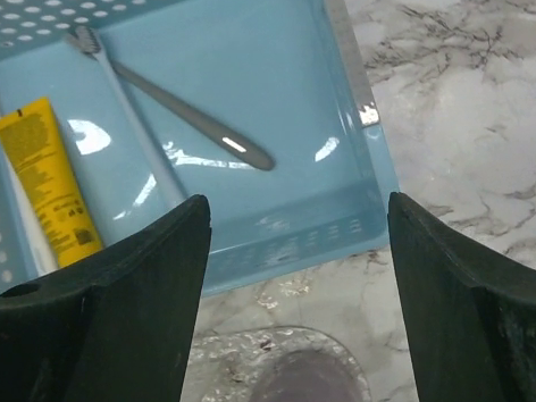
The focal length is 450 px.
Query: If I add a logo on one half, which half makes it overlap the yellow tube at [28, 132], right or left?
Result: Left
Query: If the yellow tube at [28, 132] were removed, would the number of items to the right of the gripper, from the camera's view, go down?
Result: No
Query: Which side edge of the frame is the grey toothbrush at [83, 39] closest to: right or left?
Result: Left
